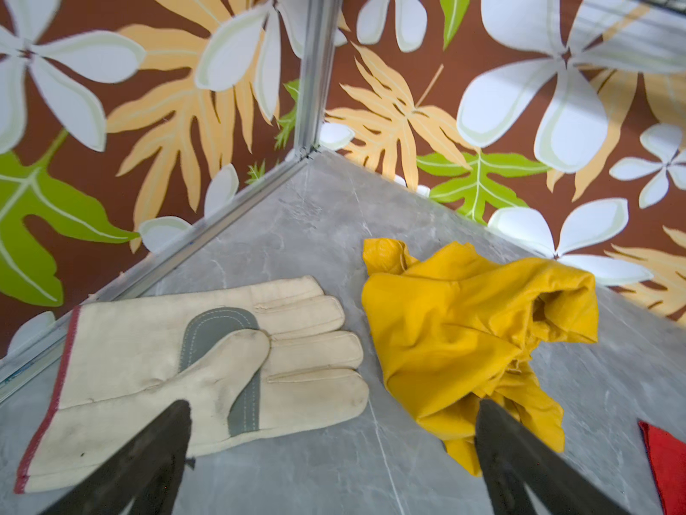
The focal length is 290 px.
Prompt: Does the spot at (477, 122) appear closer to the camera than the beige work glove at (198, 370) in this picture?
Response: nope

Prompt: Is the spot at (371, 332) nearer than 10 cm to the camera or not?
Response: nope

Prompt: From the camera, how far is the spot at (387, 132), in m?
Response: Roughly 0.504 m.

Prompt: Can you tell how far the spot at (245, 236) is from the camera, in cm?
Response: The depth is 35.9 cm.

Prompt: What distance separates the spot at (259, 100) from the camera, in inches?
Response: 16.3 in from the camera.

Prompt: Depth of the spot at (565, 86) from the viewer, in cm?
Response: It's about 37.0 cm away.

